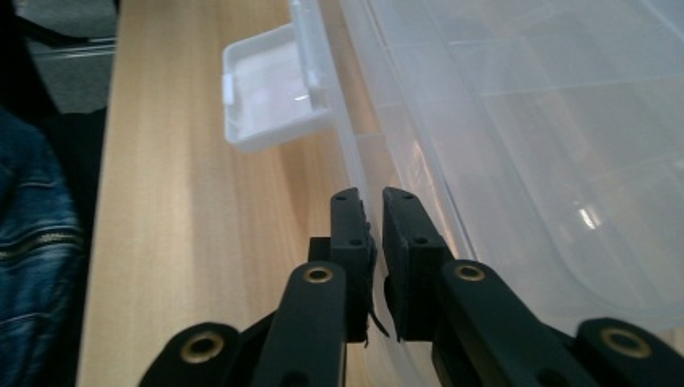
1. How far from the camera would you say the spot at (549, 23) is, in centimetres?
26.9
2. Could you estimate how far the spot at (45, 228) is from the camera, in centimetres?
24.1
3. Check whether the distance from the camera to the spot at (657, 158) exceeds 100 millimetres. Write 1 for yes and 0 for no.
1
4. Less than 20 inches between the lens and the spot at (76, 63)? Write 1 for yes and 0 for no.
0
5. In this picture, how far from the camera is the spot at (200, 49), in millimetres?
293
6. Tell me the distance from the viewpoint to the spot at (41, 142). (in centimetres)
28.5
